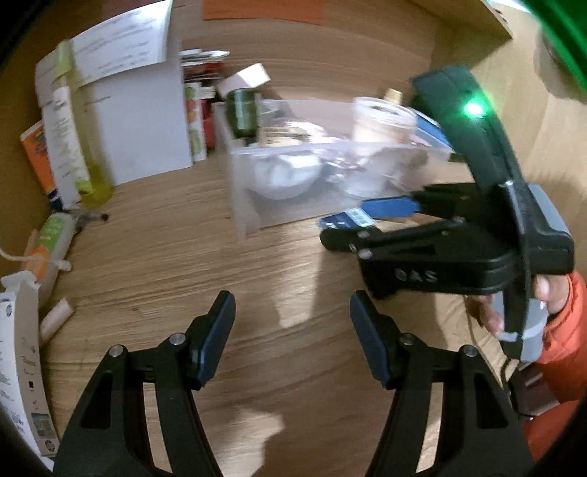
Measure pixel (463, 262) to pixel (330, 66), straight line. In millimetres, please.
~426 millimetres
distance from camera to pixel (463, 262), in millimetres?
~73 millimetres
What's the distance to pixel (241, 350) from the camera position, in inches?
~4.7 inches
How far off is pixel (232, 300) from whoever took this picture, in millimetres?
~107 millimetres
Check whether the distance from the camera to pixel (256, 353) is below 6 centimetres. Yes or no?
no
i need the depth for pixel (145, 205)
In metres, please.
~0.205 metres
